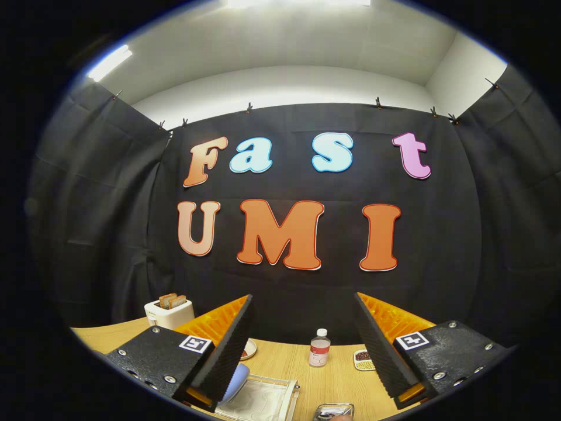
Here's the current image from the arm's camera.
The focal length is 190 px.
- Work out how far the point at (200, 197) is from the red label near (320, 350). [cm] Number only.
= 87.2
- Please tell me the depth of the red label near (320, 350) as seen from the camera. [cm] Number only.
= 37.8
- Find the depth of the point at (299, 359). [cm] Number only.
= 44.2
